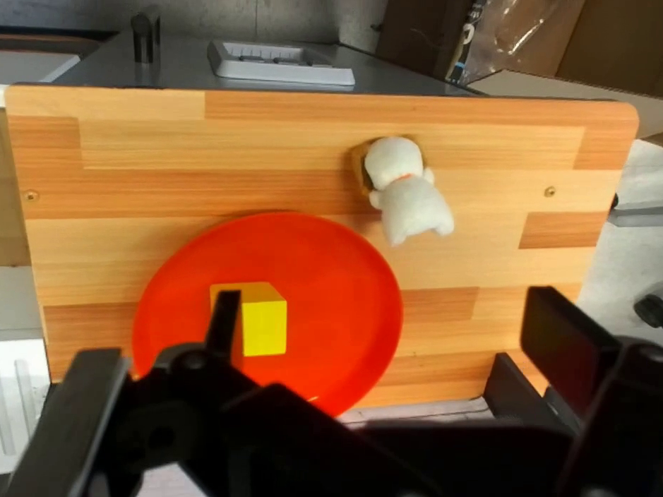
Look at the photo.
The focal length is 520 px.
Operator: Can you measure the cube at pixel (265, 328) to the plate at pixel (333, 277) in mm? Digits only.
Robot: 63
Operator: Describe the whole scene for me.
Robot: A wooden board holds a round red-orange plate and a small white plush toy. Dark gripper parts reach in from the bottom of the view, and there is assorted clutter around the board, including what looks like a cardboard box.
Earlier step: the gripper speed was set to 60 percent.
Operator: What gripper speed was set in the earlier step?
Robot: 60 percent
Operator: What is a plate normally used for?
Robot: Serving or holding food
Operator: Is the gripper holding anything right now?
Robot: No, the gripper's jaws are open and nothing is held between them.
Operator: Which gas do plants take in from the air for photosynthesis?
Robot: Carbon dioxide
